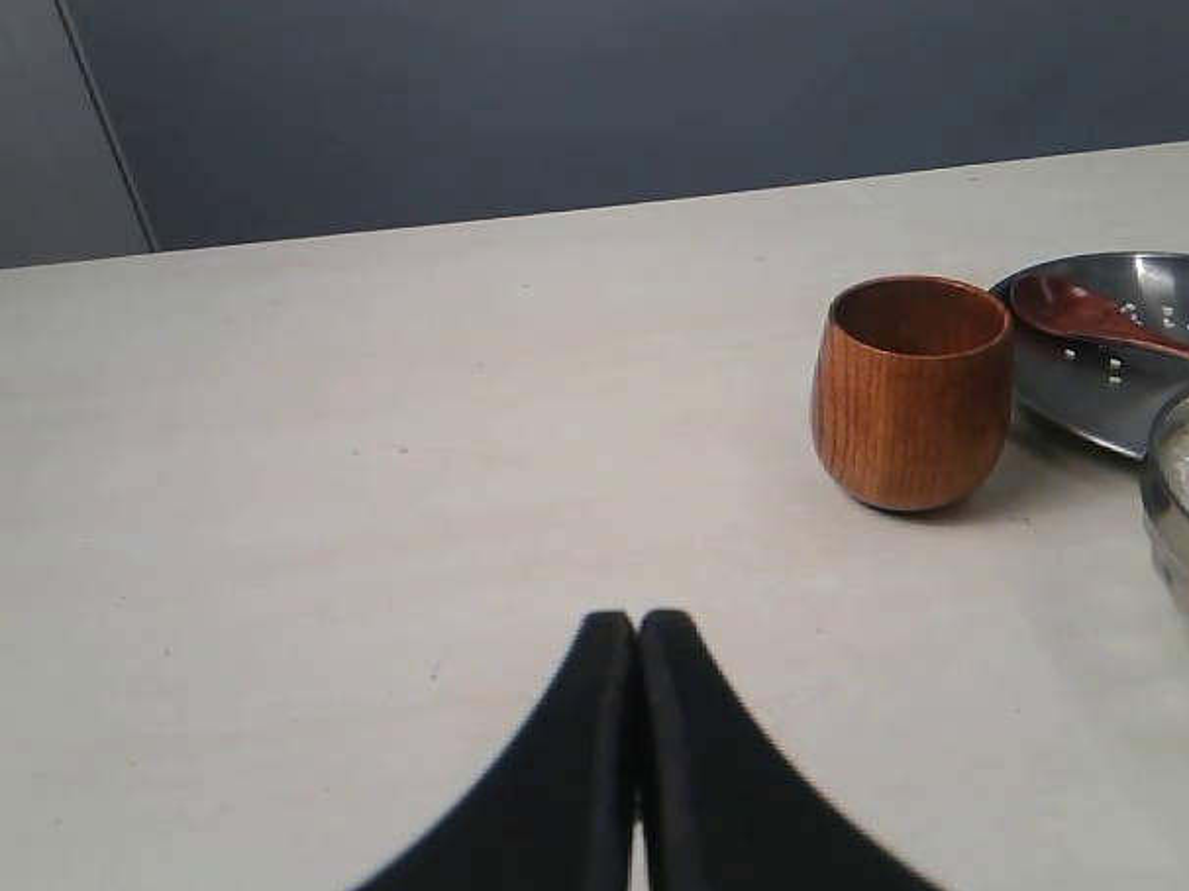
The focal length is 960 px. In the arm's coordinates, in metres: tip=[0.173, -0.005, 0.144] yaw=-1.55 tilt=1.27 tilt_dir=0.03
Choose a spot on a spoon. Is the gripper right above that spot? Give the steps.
Spoon: pixel (1048, 303)
Going straight down, the gripper lands: below the image
Gap right in the image ≈ 0.206 m
Gap up in the image ≈ 0.345 m
Image right, in the arm's axes = (cos(yaw), sin(yaw)) = (cos(-1.55), sin(-1.55)) = (0.021, -1.000)
Image up, in the arm's axes = (-sin(yaw), cos(yaw)) = (1.000, 0.021)
Move = gap right × image right + gap up × image up = 0.206 × (0.021, -1.000) + 0.345 × (1.000, 0.021) = (0.349, -0.199) m
Target = tip + move = (0.173, -0.005) + (0.349, -0.199) = (0.522, -0.204) m
Length of the move = √(0.349² + (-0.199)²) = 0.402 m
Lined up (within 0.02 m)? 0.402 ≥ 0.02, so no
